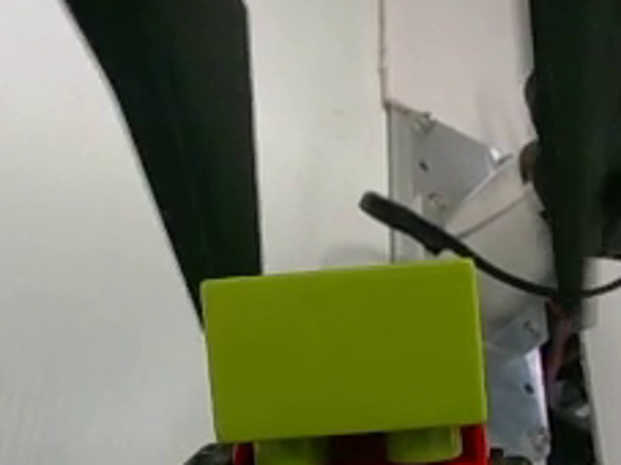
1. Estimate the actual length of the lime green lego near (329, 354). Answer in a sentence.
It measures roughly 0.032 m.
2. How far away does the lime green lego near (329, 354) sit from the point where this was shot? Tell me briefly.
Maybe 0.125 m.
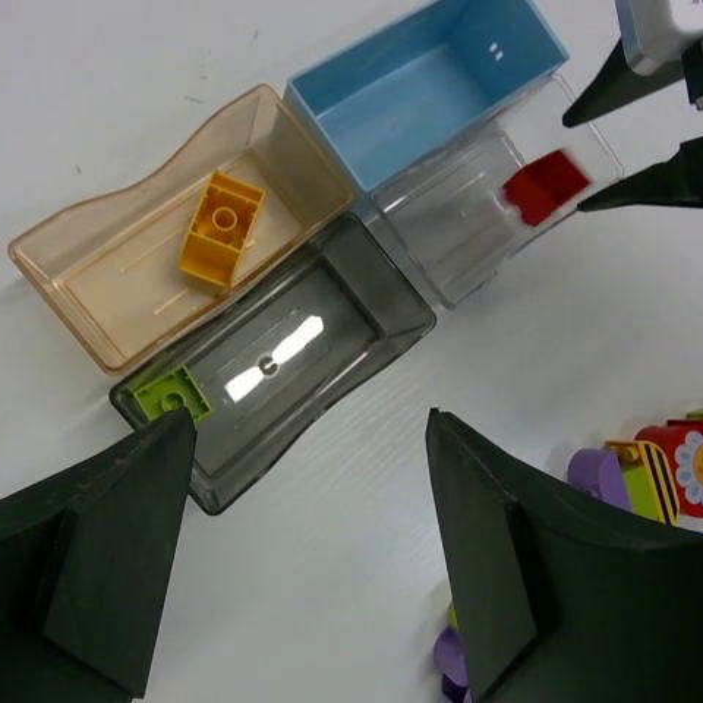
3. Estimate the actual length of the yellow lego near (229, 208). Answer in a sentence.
It measures roughly 0.062 m.
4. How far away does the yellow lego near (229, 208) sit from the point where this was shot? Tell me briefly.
Maybe 0.316 m.
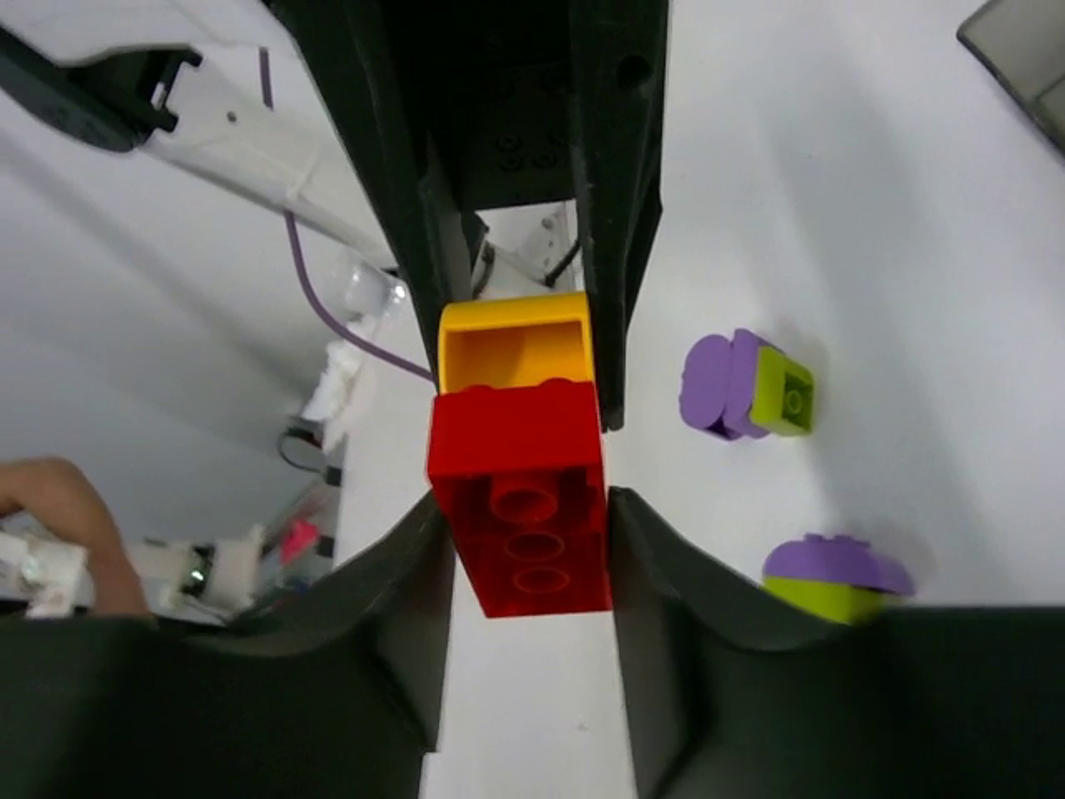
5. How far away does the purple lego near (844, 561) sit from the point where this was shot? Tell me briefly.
Maybe 0.309 m.
